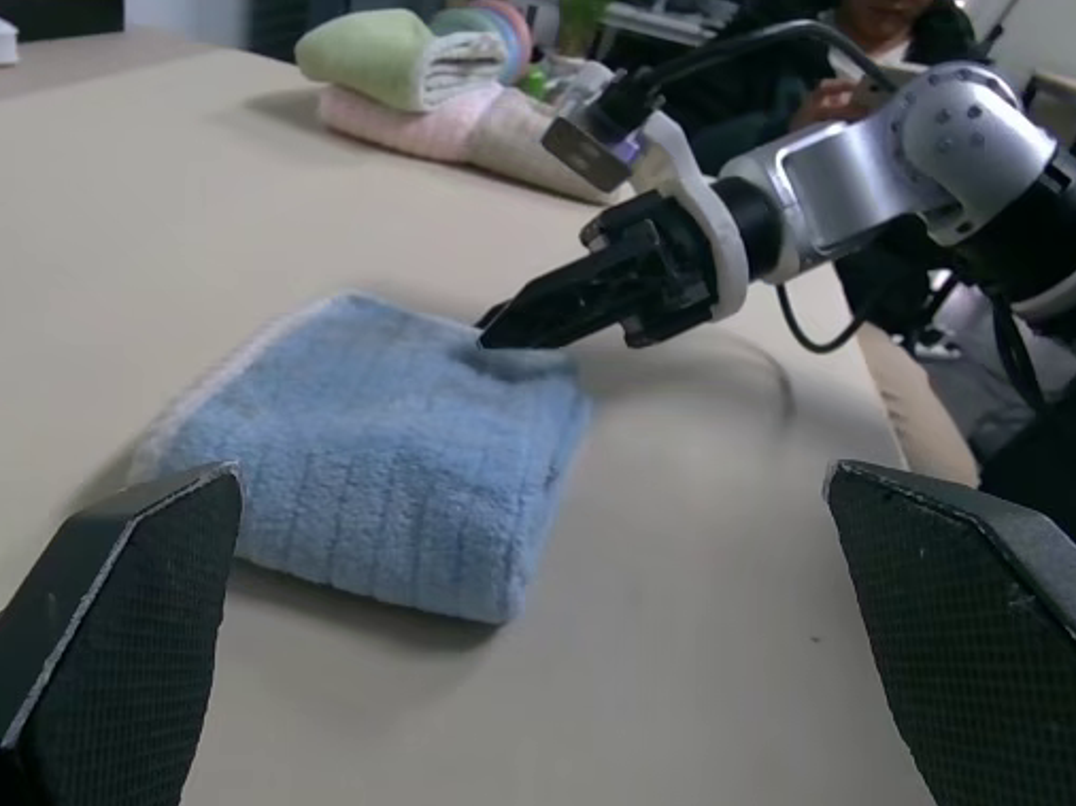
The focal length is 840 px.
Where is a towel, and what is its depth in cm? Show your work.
Location: (383, 54)
Opposite edges: (307, 36), (491, 82)
Span in pixels = sqrt((491 - 307)**2 + (82 - 36)**2) = 190 px
Real span ~ 15.2 cm
Distance from the camera = focal length * real span / span in pixels = 840 * 15.2 / 190 = 67.2 cm
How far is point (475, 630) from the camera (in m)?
0.24
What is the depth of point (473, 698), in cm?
22.2
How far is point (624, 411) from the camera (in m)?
0.38
